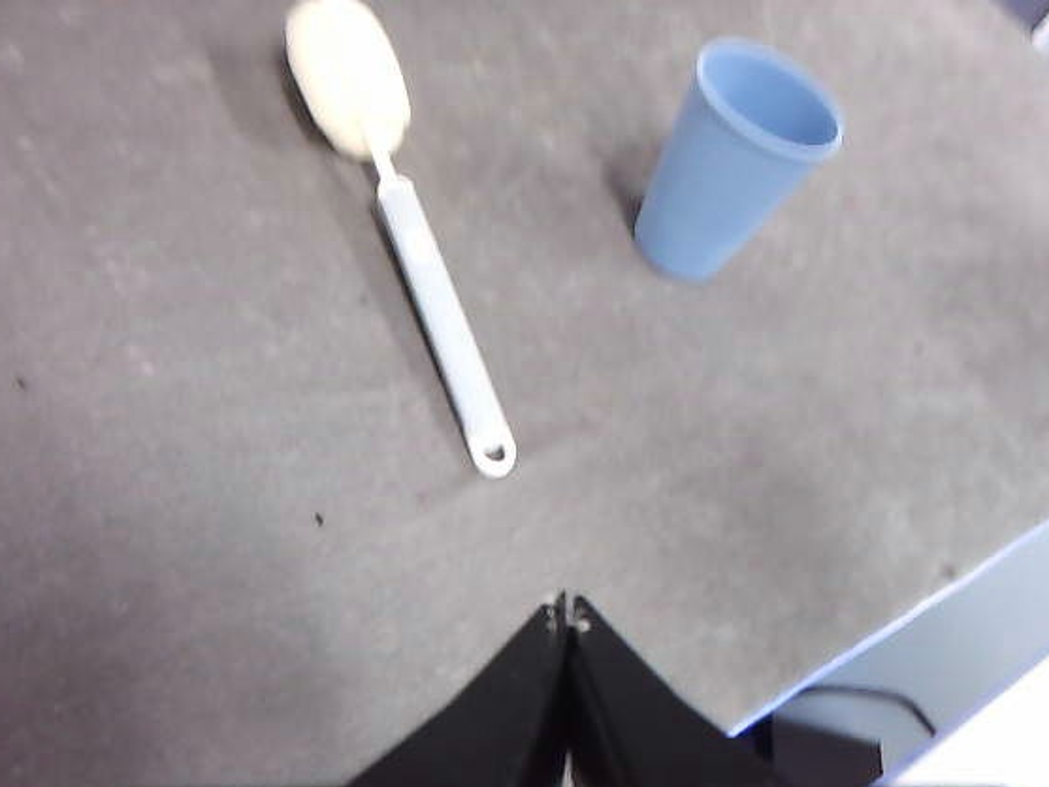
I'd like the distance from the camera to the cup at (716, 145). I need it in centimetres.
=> 42.6 centimetres.
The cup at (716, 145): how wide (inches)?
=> 2.7 inches.
